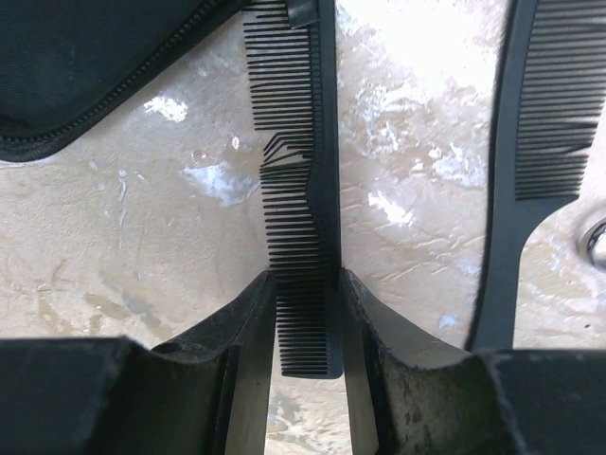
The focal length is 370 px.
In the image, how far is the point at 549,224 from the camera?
0.141 metres

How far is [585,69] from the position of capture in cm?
11.6

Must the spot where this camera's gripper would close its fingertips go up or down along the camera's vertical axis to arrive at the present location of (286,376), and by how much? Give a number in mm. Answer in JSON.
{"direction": "down", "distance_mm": 50}

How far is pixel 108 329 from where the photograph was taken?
16.3 cm

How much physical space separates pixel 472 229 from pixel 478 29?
69 mm

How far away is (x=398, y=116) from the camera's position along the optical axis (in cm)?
12.3

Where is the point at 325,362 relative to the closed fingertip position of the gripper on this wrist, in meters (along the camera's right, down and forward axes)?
(0.008, 0.041, 0.020)

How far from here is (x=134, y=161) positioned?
0.422 feet

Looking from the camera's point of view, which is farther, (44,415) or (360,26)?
(360,26)

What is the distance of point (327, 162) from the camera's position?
0.423ft

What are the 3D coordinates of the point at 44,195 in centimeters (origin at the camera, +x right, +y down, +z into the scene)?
(-9.7, -1.4, 13.4)

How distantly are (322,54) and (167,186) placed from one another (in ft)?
0.228

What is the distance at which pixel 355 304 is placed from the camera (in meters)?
0.104

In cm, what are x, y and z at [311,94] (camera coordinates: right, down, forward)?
(0.0, -4.4, 11.9)

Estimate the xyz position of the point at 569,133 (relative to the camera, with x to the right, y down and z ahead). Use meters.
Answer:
(0.088, -0.034, 0.125)

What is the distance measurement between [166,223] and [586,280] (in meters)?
0.172

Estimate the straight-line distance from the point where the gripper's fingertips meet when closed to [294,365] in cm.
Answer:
4.8

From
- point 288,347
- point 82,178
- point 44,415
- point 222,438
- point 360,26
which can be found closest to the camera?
point 44,415

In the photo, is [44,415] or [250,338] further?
[250,338]

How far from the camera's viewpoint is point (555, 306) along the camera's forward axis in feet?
0.524

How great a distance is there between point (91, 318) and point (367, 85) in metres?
0.147

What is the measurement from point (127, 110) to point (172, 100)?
1.6cm

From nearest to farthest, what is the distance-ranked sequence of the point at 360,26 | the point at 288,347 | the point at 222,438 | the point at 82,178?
1. the point at 222,438
2. the point at 360,26
3. the point at 82,178
4. the point at 288,347

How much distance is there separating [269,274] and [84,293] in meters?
0.082

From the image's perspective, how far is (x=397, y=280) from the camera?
0.500ft

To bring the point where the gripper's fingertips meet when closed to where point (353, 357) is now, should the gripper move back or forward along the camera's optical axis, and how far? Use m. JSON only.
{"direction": "back", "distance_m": 0.054}
